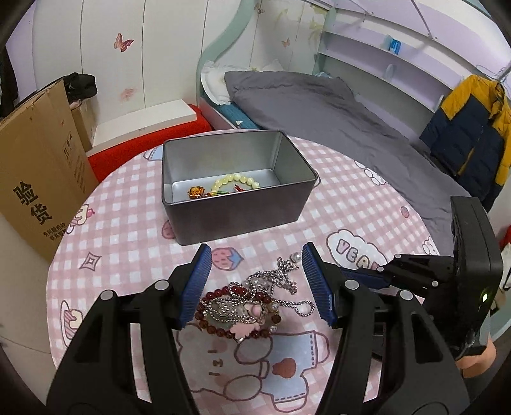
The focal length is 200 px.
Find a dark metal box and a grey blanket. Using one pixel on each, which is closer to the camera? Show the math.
Dark metal box: at (267, 156), depth: about 26.3 cm
Grey blanket: at (313, 108), depth: about 98.7 cm
Depths: 26.3 < 98.7
Answer: dark metal box
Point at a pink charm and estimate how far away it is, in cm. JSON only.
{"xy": [242, 330], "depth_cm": 12.9}
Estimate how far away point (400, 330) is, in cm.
4.4
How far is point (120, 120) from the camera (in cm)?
94.7
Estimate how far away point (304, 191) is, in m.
0.188
